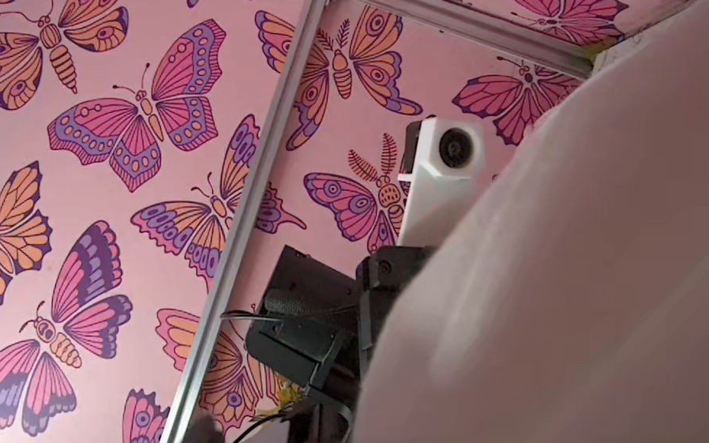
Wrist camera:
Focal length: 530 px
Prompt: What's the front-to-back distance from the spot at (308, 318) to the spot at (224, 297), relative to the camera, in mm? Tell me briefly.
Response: Roughly 395mm farther from the camera.

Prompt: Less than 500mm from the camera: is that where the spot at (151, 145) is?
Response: No

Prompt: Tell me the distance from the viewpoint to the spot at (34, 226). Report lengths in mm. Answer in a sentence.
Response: Its depth is about 742mm.

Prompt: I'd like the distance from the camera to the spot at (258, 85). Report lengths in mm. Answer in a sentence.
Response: I'd estimate 760mm.

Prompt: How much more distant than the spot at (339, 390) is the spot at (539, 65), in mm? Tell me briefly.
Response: Around 429mm, I think.

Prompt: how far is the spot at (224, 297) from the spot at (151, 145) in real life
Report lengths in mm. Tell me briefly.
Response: Estimated: 232mm.

